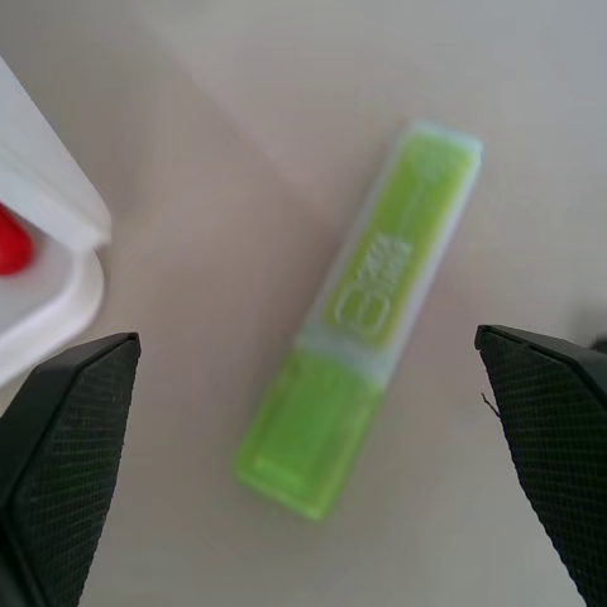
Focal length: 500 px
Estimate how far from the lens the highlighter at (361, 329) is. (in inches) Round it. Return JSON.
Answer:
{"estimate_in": 6}
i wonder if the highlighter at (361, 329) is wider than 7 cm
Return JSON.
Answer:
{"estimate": false}
